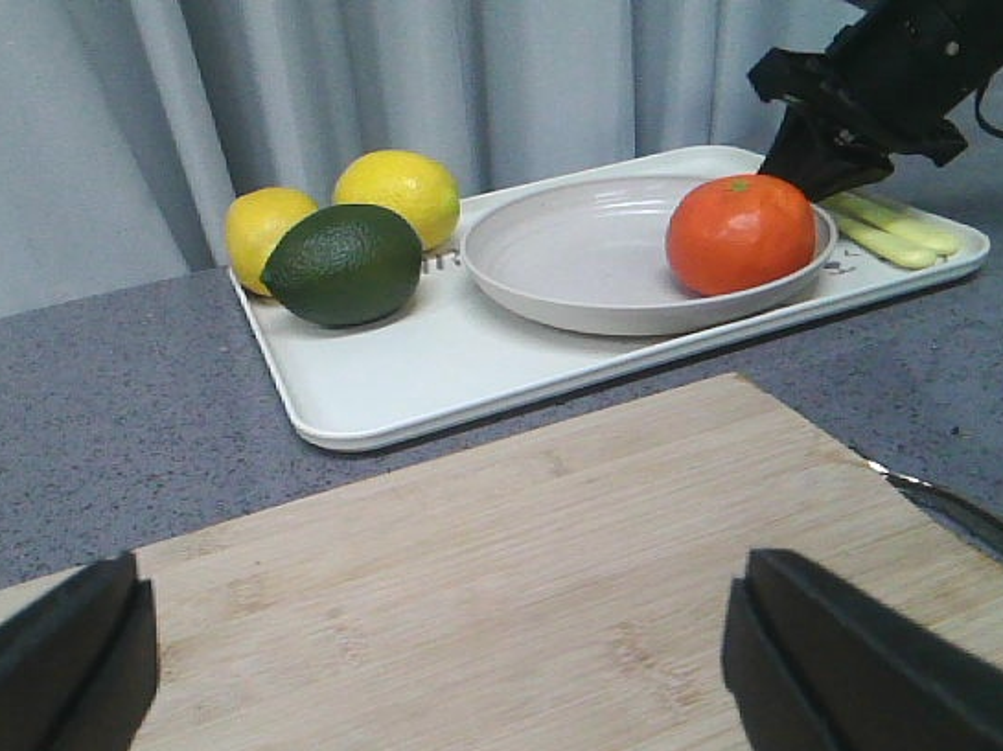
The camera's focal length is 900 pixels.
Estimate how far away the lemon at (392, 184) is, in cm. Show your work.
Actual size ≈ 7.3 cm
Edge pixels: (352, 164), (457, 218)
Apparent size = √((457 − 352)² + (218 − 164)²) = 118 px
Distance from the camera = focal length × actual size ÷ apparent size = 900 × 7.3 ÷ 118 = 55.7 cm
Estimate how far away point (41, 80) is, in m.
0.536
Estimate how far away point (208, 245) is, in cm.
62.7
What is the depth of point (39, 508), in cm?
39.0
